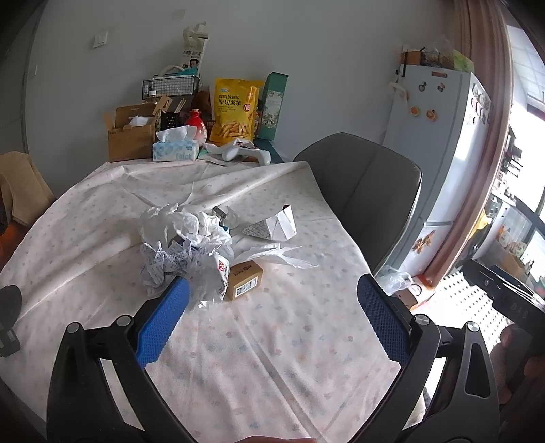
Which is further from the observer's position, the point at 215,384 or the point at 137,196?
the point at 137,196

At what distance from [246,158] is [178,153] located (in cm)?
22.6

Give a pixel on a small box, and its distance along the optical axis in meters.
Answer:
(244, 276), 0.234 meters

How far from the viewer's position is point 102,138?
0.839m

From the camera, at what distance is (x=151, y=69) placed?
0.729 m

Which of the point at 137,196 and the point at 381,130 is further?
the point at 381,130

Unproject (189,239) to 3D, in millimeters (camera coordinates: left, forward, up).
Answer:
(110, 260, -28)

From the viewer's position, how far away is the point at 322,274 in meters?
0.296

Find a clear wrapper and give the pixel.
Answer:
(211, 272)

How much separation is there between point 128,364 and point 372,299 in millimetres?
104

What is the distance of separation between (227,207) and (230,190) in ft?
0.163

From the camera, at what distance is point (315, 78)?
0.929 meters

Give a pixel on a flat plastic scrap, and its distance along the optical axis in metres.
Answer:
[272, 254], 0.280 metres

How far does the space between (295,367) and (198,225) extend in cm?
21.6

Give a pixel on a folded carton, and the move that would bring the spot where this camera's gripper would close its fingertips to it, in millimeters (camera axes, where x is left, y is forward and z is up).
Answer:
(278, 226), offset (-9, 208, 22)

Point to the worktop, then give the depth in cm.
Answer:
[272,367], 17.2 cm

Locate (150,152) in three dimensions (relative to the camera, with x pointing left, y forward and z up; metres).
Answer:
(0.392, 0.567, 0.210)

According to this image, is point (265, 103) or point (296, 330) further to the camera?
point (265, 103)

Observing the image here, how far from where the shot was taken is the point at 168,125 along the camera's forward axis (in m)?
0.771

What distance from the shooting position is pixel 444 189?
2.605 ft

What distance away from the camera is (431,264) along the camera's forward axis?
118.6 centimetres

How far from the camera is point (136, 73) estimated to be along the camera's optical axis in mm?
718
